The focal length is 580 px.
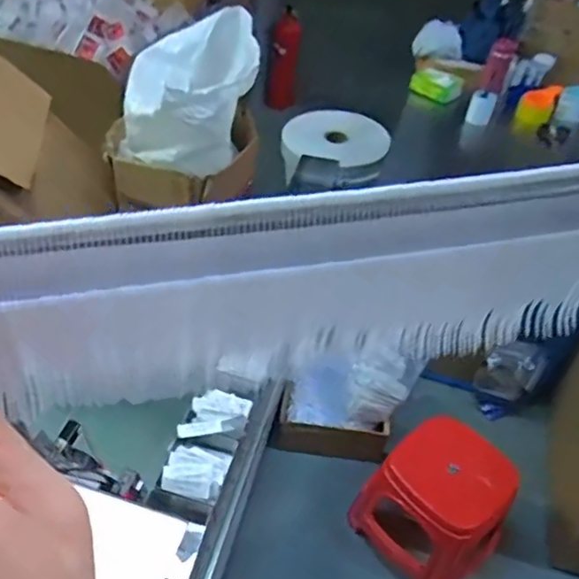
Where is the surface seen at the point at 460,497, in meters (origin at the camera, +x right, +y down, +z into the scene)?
(0.361, 0.443, 1.232)

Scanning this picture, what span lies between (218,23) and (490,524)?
1424mm

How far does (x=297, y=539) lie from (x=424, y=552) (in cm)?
30.1

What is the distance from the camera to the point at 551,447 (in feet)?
4.234

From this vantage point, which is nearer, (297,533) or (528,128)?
(297,533)

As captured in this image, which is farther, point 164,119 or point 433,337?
point 164,119

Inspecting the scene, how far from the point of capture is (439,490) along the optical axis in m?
1.235

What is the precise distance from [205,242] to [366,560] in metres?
1.433

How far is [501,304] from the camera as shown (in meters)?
0.216

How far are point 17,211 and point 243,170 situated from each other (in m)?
0.756

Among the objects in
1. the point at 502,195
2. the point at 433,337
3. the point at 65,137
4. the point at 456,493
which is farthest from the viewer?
the point at 65,137

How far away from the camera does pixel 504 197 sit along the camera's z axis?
0.597 feet

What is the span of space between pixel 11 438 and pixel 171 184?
1.374 m

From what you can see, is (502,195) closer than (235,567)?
Yes

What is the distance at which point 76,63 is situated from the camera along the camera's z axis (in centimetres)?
179.8

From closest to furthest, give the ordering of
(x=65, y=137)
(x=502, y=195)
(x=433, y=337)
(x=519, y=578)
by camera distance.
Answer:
(x=502, y=195)
(x=433, y=337)
(x=519, y=578)
(x=65, y=137)

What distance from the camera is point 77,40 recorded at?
6.010 feet

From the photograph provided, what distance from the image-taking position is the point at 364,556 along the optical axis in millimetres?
1415

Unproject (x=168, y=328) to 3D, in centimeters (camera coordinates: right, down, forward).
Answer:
(-4.0, 1.3, 18.5)

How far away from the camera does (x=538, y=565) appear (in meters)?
1.385

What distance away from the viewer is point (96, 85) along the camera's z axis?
72.20 inches

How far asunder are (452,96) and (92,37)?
3.675 feet

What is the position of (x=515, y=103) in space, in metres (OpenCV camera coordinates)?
(0.616, -0.509, 1.667)
